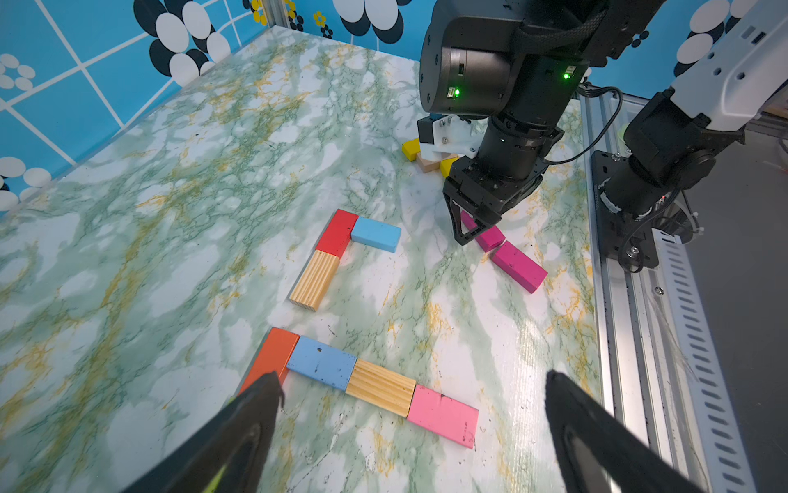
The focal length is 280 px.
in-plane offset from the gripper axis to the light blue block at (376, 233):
Left by 3.6 centimetres / down by 6.9 centimetres.
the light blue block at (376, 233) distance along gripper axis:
24.3 centimetres.
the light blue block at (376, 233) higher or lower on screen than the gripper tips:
Higher.
